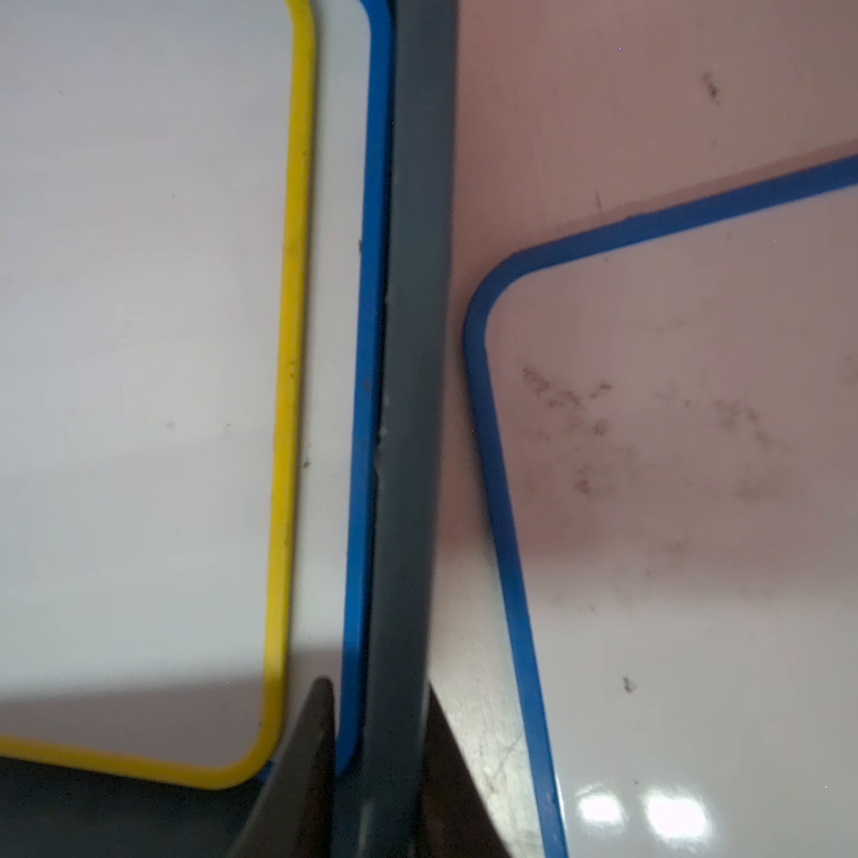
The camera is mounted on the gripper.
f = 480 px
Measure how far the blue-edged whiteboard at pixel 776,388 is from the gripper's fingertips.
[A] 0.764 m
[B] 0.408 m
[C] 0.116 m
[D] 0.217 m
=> [C]
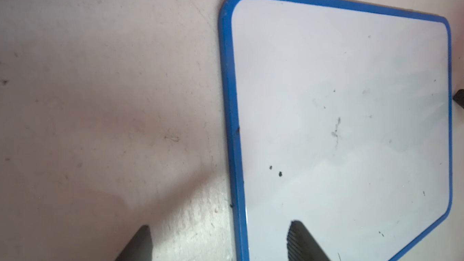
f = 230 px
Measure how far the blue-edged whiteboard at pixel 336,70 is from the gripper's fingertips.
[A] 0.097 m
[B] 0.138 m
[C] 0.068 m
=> [B]
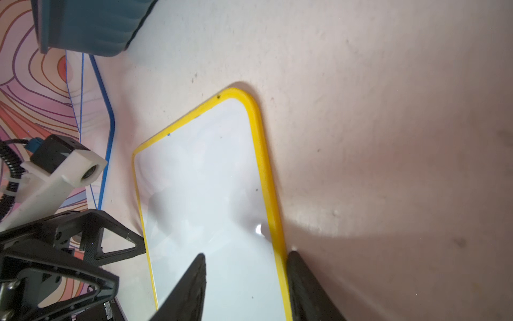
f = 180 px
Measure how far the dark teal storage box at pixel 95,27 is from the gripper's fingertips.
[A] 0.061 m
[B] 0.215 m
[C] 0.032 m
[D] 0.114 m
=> [B]
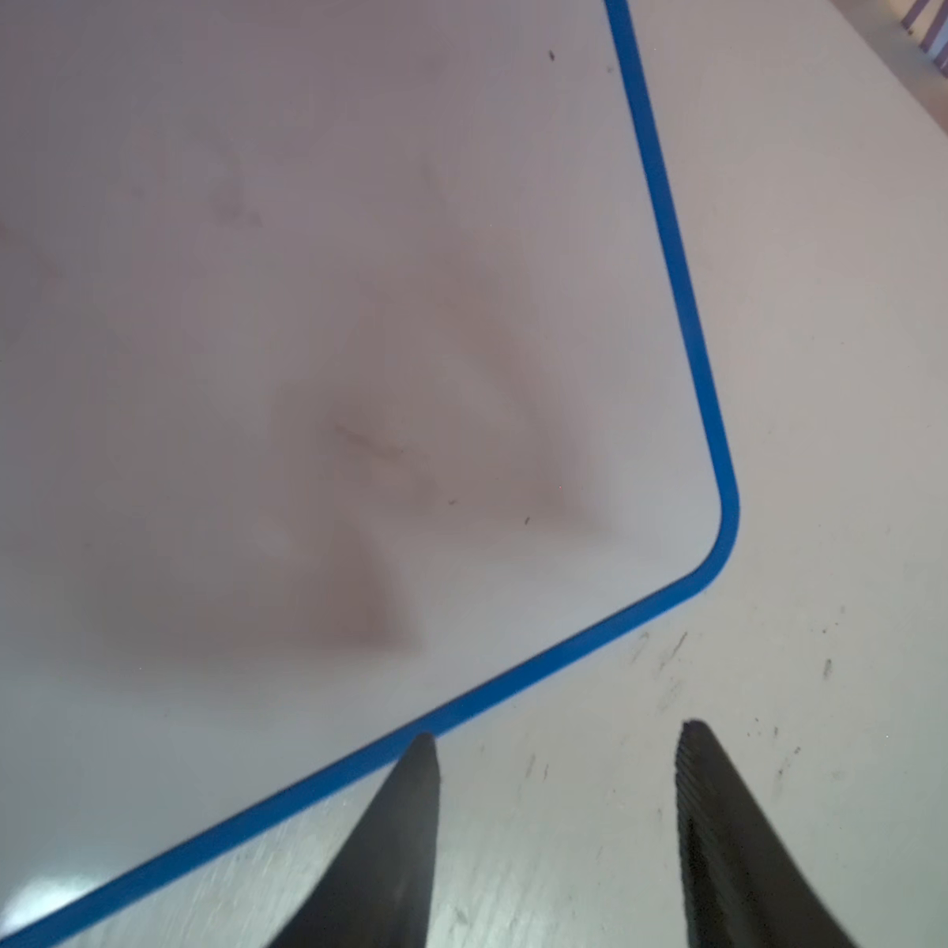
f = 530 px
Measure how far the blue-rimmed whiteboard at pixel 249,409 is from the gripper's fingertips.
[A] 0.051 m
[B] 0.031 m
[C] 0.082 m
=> [C]
